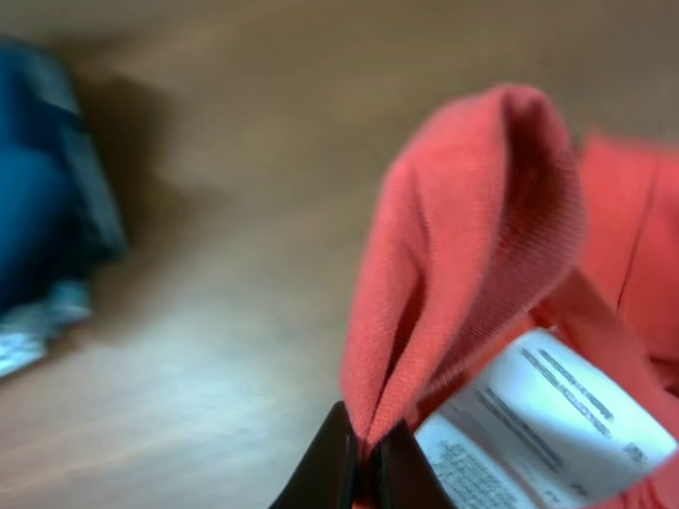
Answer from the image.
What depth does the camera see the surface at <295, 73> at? 41.9 centimetres
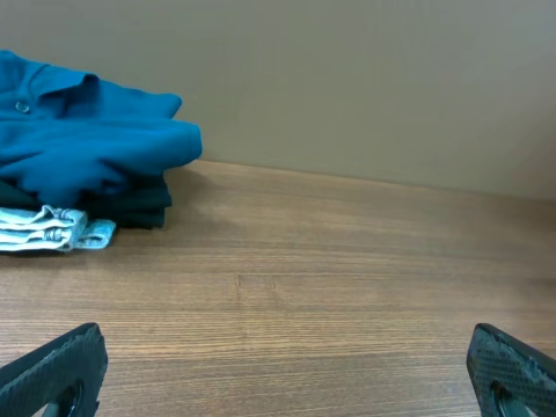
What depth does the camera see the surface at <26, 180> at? 32.9 centimetres
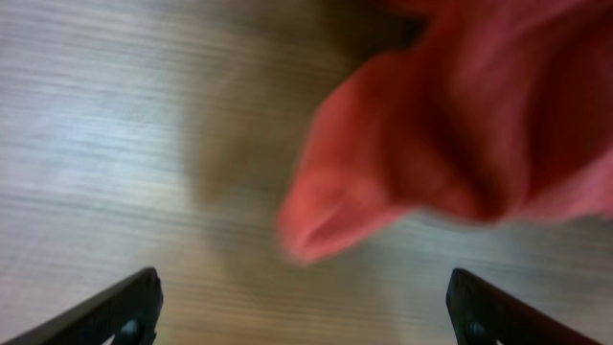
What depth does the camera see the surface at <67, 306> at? 14.5 centimetres
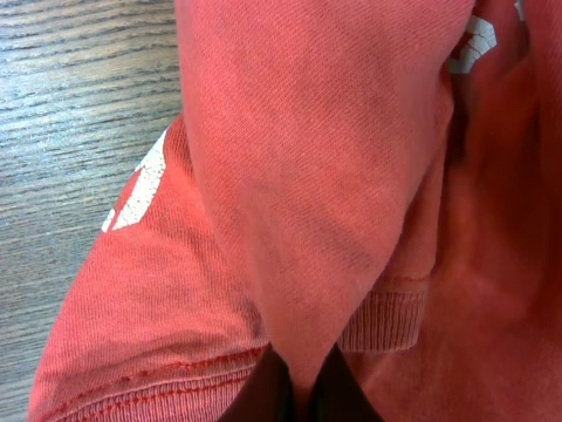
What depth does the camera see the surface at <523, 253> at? 10.0 centimetres
